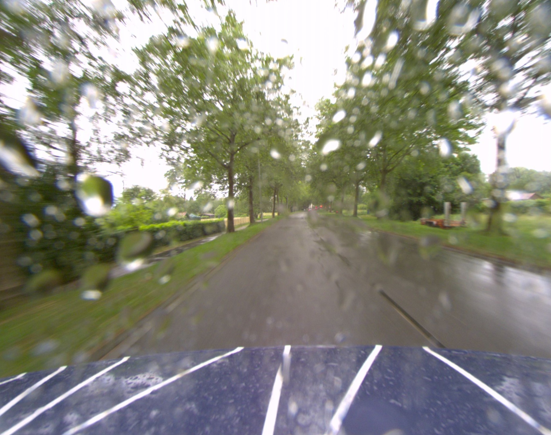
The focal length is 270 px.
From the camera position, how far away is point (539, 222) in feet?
61.2

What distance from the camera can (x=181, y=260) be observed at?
30.8 feet

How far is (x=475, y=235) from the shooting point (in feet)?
36.1

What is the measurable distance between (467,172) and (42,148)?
42180mm

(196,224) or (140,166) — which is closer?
(140,166)

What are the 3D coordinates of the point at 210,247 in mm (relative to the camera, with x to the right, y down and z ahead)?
(-2904, 1358, 12290)

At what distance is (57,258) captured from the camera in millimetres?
11406

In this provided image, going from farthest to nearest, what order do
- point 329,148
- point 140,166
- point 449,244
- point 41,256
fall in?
point 329,148 > point 140,166 > point 41,256 > point 449,244

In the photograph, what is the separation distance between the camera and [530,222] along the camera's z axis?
19.0m

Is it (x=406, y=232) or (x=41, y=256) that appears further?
(x=406, y=232)

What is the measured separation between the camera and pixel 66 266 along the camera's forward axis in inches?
466

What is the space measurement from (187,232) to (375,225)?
1826cm

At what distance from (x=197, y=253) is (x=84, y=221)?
24.7 ft

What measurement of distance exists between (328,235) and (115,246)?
13.3 m

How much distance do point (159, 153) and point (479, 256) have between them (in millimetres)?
15792

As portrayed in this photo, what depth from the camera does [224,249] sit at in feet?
37.1

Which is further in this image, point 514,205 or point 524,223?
point 514,205

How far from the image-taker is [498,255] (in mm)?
7220

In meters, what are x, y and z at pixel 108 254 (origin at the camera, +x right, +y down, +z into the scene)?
(-10.09, 2.22, 16.89)

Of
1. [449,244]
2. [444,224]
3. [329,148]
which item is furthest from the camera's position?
[329,148]

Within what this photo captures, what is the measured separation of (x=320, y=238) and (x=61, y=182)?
40.5 feet

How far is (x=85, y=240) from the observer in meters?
12.8

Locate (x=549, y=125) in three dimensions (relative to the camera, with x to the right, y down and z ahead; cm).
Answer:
(1344, -451, 1245)
